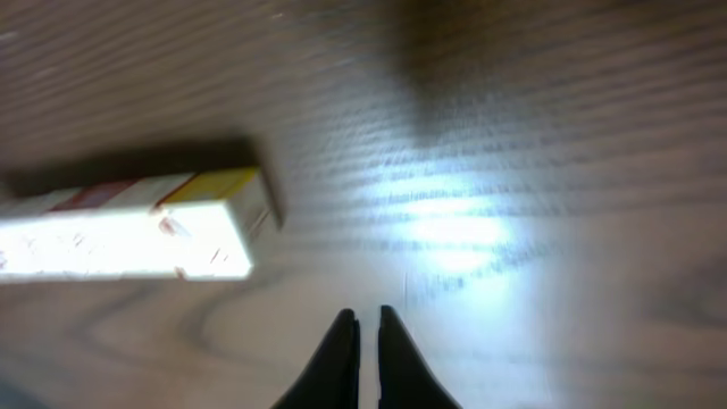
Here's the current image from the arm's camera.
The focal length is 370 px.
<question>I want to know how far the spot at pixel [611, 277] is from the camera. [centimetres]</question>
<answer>13.7 centimetres.</answer>
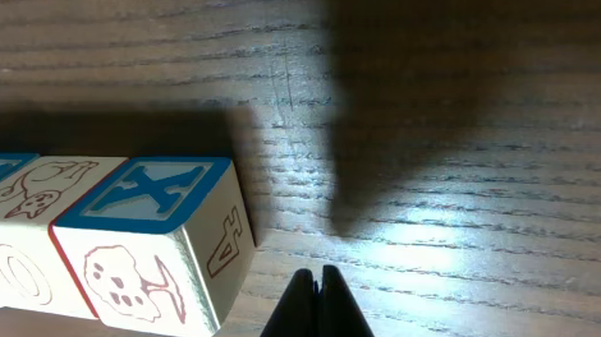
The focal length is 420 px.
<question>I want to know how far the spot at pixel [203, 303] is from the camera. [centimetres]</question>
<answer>9.3 centimetres.</answer>
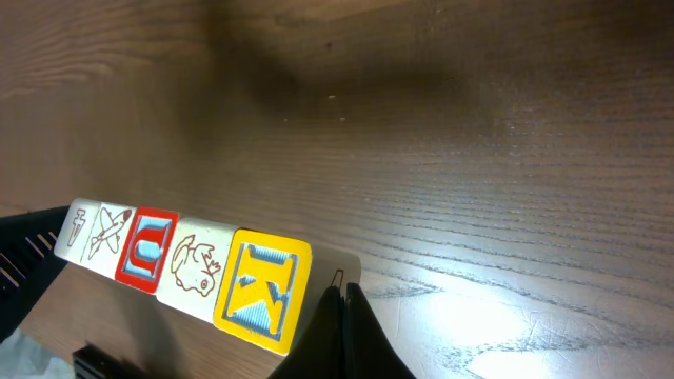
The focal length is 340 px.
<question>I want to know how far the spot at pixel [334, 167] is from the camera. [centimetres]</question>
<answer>24.5 centimetres.</answer>
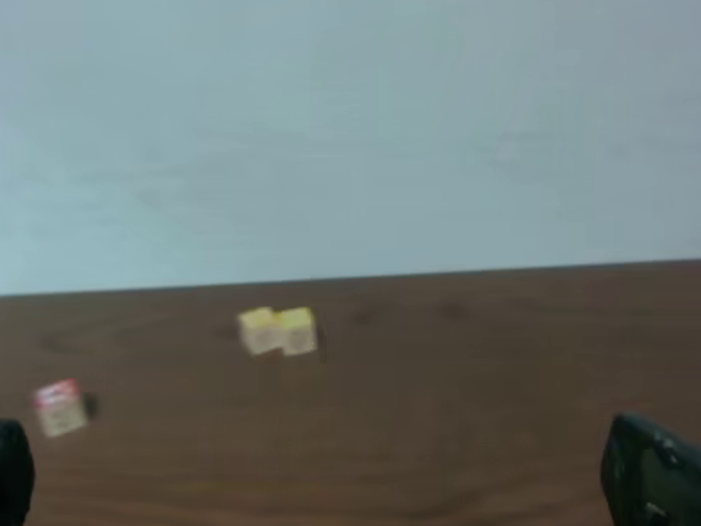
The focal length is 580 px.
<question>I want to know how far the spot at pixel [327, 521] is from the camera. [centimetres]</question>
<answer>36.8 centimetres.</answer>
